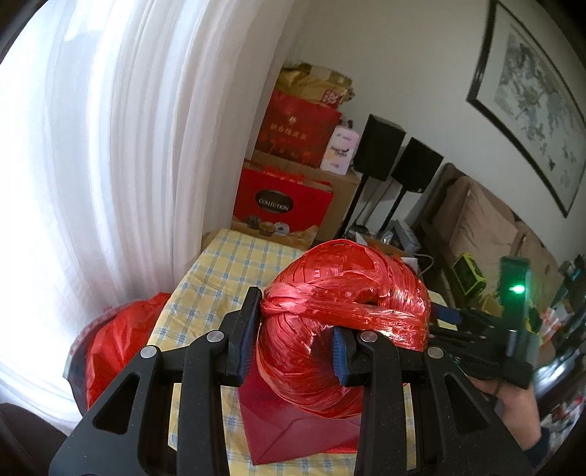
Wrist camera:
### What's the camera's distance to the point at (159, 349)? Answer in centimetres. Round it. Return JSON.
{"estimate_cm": 7}

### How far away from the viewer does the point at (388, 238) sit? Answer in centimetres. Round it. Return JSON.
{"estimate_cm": 100}

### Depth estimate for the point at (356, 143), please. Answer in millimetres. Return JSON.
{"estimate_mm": 707}

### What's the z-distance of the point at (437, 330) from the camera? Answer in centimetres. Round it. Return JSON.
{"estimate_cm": 17}

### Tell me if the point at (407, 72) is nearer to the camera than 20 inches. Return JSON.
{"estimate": false}

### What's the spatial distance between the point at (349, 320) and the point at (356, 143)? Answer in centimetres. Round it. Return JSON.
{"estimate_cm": 74}

